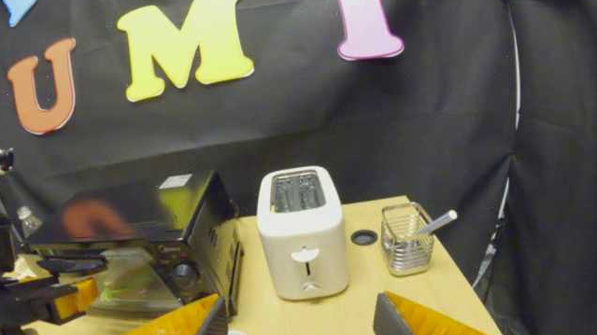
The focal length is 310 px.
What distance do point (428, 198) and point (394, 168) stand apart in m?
0.152

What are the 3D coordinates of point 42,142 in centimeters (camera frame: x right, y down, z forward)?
(-82.0, -11.0, 70.3)

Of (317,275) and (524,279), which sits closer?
(317,275)

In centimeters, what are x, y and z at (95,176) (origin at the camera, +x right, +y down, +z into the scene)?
(-60.6, 2.2, 75.5)

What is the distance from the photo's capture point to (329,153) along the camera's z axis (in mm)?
749

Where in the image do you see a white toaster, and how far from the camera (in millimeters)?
(301, 233), 379 millimeters

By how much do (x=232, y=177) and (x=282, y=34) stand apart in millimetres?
430

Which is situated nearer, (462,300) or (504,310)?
(462,300)

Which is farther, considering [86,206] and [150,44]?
[150,44]

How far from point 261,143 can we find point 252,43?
0.283m

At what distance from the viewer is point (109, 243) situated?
0.326 m

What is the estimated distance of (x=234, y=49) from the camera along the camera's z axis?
0.672 m

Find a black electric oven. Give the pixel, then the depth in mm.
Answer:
[135,243], 325 mm

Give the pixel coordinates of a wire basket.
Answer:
(406, 238)

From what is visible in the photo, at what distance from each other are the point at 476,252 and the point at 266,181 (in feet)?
2.695

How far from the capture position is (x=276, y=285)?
42.1 centimetres

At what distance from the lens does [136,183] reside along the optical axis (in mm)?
496

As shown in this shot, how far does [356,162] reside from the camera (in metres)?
0.758

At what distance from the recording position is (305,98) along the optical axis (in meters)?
0.702

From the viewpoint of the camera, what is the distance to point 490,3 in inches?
22.84
